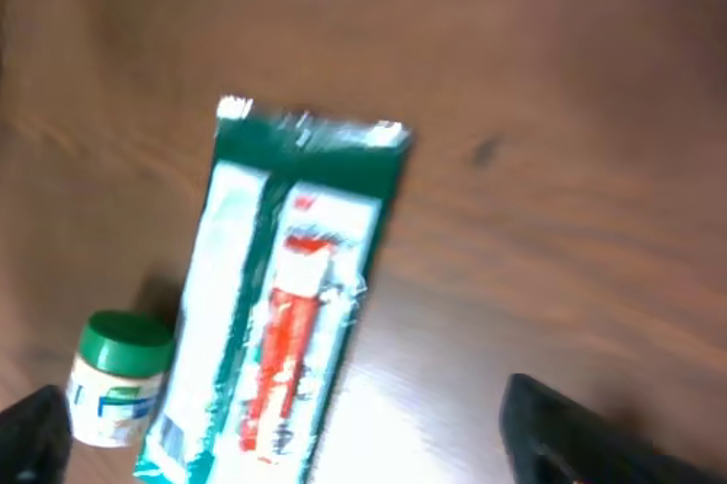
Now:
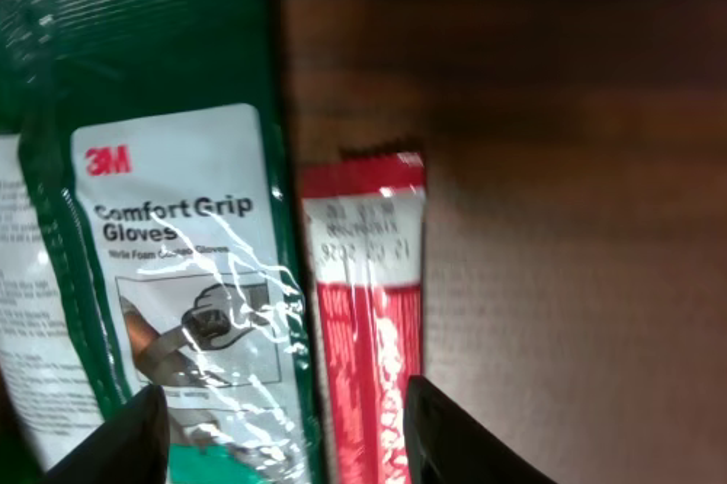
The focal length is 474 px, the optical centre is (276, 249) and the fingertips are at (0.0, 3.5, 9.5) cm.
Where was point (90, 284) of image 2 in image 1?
[264, 253]
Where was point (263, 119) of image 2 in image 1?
[377, 212]
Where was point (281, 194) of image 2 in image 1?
[369, 247]
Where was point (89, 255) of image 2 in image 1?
[271, 240]
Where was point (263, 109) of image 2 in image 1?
[379, 208]
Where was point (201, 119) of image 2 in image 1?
[351, 202]
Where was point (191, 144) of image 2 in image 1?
[341, 211]
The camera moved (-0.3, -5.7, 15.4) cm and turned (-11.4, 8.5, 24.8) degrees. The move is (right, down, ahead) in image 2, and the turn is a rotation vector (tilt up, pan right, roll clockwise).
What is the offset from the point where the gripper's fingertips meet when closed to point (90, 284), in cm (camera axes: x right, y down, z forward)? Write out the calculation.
Same point in image 1: (264, 253)
Lens distortion: small
With the camera's turn undone = (264, 253) rotated by (11.4, -8.5, -24.8) degrees = (176, 180)
Disparity in y = 180 - 284 = -104 px
Pixels from centre = 180 - 249 = -69 px
Depth = (focal length × move down - pixels from centre × move ahead) / disparity = (474 × (-5.7) - (-69) × 15.4) / (-104) = (-2701.8 - (-1062.6)) / (-104) = -1639.2 / (-104) = 15.8 cm
Right of the camera = (x - centre x) × depth / focal length = (90 - 276) × 15.8 / 474 = -6.2 cm
Down from the camera = (y - centre y) × depth / focal length = (284 - 249) × 15.8 / 474 = 1.2 cm
From the fingertips = (right, down, depth) - fingertips = (-6.2, 1.2, 15.8) - (0.0, 3.5, 9.5) = (-6.2, -2.3, 6.3) cm
Would the fingertips close on that exact spot? no
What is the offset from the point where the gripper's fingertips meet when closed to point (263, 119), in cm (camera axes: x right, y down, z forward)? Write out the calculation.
Same point in image 1: (377, 212)
Lens distortion: small
With the camera's turn undone = (377, 212) rotated by (11.4, -8.5, -24.8) degrees = (264, 93)
Disparity in y = 93 - 119 = -26 px
Pixels from centre = 93 - 249 = -156 px
Depth = (focal length × move down - pixels from centre × move ahead) / disparity = (474 × (-5.7) - (-156) × 15.4) / (-26) = (-2701.8 - (-2402.4)) / (-26) = -299.4 / (-26) = 11.5 cm
Right of the camera = (x - centre x) × depth / focal length = (263 - 276) × 11.5 / 474 = -0.3 cm
Down from the camera = (y - centre y) × depth / focal length = (119 - 249) × 11.5 / 474 = -3.2 cm
From the fingertips = (right, down, depth) - fingertips = (-0.3, -3.2, 11.5) - (0.0, 3.5, 9.5) = (-0.3, -6.7, 2.0) cm
Would the fingertips close on that exact spot? no
